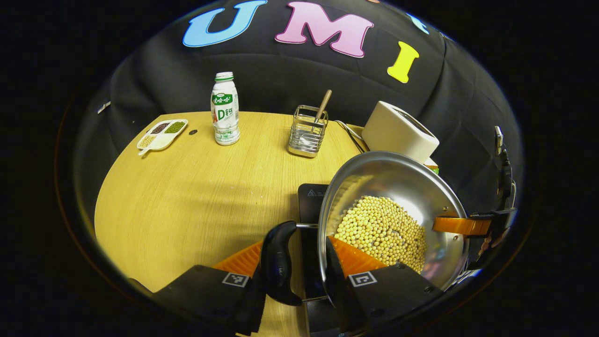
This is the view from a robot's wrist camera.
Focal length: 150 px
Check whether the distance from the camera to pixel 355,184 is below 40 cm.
yes

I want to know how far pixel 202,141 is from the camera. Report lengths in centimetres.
around 34.3 cm

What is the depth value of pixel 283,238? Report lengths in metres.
around 0.107 m

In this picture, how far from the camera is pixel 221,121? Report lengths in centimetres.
around 28.7 cm

